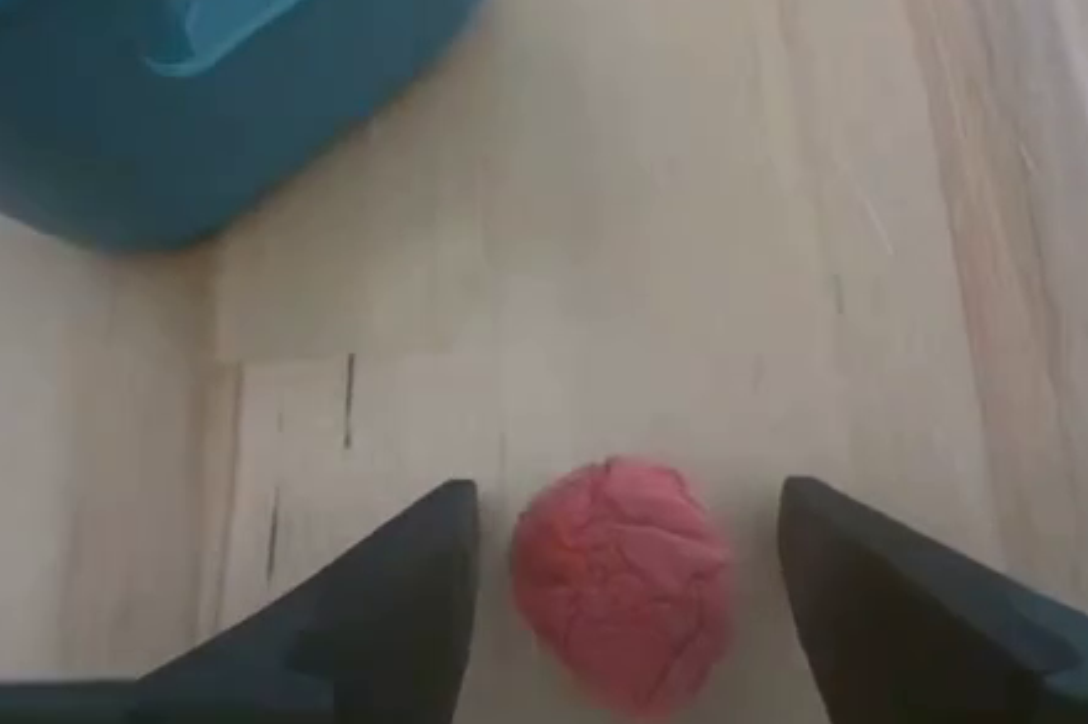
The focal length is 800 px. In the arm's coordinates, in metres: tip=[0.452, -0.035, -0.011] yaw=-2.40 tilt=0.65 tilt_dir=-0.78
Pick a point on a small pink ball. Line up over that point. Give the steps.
Small pink ball: pixel (621, 586)
Where the gripper would land: (643, 506)
Error right in the picture ≈ -0.003 m
Error up in the picture ≈ -0.011 m
Picture right, in the arm's axes = (cos(yaw), sin(yaw)) = (cos(-2.40), sin(-2.40)) = (-0.737, -0.675)
Picture up, in the arm's axes = (-sin(yaw), cos(yaw)) = (0.675, -0.737)
Move = error right × picture right + error up × picture up = -0.003 × (-0.737, -0.675) + (-0.011) × (0.675, -0.737) = (-0.005, 0.010) m
New position = tip + move = (0.452, -0.035) + (-0.005, 0.010) = (0.447, -0.025) m
Length of the move = √((-0.005)² + 0.010²) = 0.011 m
Already lined up (within 0.02 m)? 0.011 < 0.02, so yes
